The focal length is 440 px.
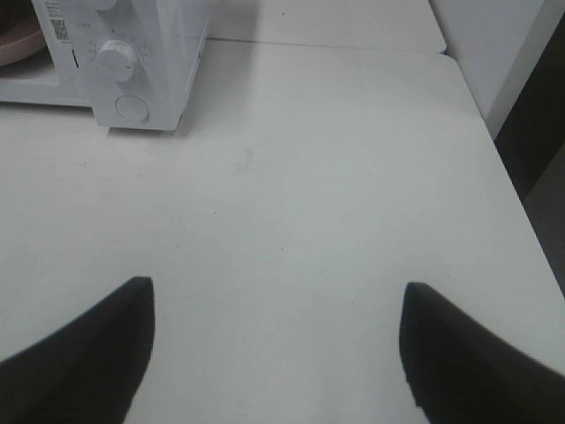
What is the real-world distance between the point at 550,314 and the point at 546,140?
0.921 meters

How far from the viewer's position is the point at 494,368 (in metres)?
0.083

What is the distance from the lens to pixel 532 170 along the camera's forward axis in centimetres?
122.4

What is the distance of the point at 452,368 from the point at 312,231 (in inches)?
13.80

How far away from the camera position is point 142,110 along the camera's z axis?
0.502m

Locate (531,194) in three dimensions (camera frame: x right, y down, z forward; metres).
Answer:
(0.682, -0.002, 1.217)

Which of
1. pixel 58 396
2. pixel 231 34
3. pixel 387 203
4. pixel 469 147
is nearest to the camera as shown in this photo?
pixel 58 396

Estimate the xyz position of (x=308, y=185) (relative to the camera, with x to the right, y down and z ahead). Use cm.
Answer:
(2.9, -1.2, 49.2)

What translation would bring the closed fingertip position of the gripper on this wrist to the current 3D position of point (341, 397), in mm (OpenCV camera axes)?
(45, 124, 221)

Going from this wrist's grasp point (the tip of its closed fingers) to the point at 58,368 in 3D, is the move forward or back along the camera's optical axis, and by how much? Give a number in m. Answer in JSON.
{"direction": "back", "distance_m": 0.051}

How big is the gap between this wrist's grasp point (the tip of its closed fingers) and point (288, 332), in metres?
0.267

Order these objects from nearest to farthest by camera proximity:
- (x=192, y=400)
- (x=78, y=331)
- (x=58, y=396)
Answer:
(x=58, y=396) → (x=78, y=331) → (x=192, y=400)

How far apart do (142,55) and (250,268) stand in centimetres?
24.2

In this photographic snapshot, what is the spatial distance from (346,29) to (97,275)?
553mm

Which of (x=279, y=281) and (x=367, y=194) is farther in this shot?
(x=367, y=194)

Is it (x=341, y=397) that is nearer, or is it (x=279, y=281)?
(x=341, y=397)

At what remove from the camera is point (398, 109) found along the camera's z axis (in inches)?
23.48

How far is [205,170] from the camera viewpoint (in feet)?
1.642

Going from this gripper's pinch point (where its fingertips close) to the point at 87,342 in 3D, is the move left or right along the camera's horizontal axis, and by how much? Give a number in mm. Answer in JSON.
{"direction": "left", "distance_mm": 35}

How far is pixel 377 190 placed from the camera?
19.38 inches

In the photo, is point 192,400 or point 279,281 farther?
point 279,281

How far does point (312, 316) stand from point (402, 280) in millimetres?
95

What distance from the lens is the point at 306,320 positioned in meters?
0.382

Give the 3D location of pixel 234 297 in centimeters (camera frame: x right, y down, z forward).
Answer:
(-4.3, 9.1, 39.4)

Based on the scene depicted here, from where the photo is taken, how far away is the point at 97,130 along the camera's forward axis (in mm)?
537

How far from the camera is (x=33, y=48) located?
535mm
